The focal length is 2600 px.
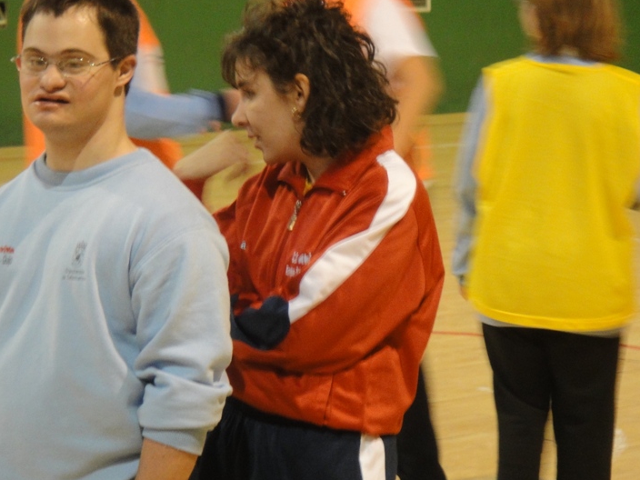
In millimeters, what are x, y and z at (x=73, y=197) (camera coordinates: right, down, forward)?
(-347, -59, 3646)

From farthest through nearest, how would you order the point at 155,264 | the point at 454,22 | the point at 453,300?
the point at 454,22 → the point at 453,300 → the point at 155,264

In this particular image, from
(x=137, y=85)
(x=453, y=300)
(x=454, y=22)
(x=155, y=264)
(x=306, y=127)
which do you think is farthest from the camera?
(x=454, y=22)

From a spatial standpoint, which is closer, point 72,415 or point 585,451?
point 72,415

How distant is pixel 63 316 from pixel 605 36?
2.98m

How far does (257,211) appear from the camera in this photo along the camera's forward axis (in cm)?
438

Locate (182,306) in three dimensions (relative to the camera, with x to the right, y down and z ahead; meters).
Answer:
(-0.19, 0.09, 3.50)

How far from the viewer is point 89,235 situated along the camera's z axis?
355cm

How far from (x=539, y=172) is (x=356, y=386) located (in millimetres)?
2212

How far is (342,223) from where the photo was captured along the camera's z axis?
416 cm

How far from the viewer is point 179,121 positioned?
5620 millimetres

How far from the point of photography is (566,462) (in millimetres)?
6596

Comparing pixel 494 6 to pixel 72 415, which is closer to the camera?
pixel 72 415

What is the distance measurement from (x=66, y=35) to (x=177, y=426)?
1.85 ft

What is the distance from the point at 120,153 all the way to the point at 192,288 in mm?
315

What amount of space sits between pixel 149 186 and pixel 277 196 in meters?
0.74

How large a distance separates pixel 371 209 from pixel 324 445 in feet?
1.28

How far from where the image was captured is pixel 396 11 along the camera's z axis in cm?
657

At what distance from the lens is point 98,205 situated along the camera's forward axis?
359 cm

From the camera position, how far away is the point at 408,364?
4.35 meters

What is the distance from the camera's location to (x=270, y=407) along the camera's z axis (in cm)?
421

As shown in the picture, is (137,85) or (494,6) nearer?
(137,85)

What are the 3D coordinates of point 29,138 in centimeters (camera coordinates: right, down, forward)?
(-74, -26, 659)
